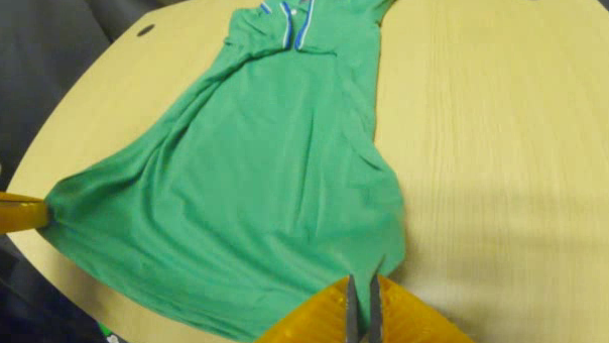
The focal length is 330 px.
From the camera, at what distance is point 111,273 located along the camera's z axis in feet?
0.818

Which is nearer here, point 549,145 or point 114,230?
point 549,145

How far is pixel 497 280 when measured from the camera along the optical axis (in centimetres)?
18.2

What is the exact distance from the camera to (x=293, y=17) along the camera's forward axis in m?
0.450

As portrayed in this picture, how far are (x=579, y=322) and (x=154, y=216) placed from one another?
1.224 feet

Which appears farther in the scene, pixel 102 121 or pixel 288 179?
pixel 102 121

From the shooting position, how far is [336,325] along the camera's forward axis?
10.7 centimetres

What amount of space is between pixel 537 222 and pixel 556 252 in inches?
1.23

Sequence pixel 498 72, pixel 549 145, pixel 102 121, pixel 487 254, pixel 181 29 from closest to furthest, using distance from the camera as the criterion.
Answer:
pixel 487 254, pixel 549 145, pixel 498 72, pixel 102 121, pixel 181 29

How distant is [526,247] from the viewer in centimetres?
18.6

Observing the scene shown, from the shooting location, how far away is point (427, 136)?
0.266 m

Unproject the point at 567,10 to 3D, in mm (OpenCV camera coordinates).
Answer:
(380, -268, 300)

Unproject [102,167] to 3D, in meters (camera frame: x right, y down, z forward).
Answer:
(-0.246, 0.003, 0.333)

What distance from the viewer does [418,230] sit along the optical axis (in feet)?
0.736

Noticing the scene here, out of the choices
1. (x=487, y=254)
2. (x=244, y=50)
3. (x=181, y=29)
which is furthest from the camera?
(x=181, y=29)

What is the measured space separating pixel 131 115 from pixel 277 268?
1.191 ft

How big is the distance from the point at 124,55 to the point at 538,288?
833 millimetres

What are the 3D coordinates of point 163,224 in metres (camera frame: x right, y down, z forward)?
(-0.137, 0.059, 0.287)

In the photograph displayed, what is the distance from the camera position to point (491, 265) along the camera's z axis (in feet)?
0.623

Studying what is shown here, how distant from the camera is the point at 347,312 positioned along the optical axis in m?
0.117

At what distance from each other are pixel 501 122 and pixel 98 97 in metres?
0.669

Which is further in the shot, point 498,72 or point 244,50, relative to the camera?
point 244,50

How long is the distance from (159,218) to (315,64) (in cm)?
26.4
